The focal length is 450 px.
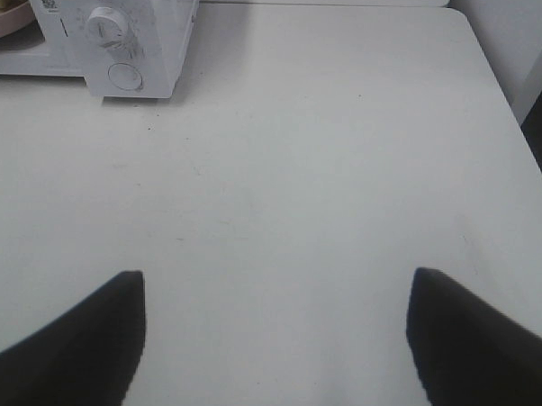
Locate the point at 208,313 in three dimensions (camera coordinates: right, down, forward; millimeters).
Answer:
(-51, 90, 371)

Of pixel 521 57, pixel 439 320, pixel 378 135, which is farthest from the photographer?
pixel 521 57

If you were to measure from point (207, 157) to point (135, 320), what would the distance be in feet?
1.250

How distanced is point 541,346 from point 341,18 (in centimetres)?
65.4

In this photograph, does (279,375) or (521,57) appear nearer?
(279,375)

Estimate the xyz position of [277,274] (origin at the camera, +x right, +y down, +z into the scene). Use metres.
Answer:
(0.006, 0.062, 0.392)

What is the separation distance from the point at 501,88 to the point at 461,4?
24.6cm

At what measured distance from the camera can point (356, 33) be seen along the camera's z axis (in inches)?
25.01

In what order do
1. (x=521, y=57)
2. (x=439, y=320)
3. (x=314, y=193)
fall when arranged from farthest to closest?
(x=521, y=57) > (x=314, y=193) > (x=439, y=320)

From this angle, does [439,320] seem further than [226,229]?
No

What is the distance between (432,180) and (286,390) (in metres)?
0.255

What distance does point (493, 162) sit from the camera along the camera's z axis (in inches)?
18.74

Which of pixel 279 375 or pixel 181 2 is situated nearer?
pixel 279 375

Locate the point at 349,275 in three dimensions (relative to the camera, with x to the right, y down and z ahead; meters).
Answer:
(0.068, 0.063, 0.391)

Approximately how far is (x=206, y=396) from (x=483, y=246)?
27.0cm

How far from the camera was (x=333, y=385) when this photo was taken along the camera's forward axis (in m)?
0.335

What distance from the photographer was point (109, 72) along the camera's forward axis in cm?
49.2

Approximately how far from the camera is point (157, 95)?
516 mm

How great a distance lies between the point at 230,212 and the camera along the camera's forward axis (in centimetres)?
43.5

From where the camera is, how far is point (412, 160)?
47.8cm

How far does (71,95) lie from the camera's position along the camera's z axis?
54.5cm

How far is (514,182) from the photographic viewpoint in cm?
45.9

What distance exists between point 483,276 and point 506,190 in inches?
4.41
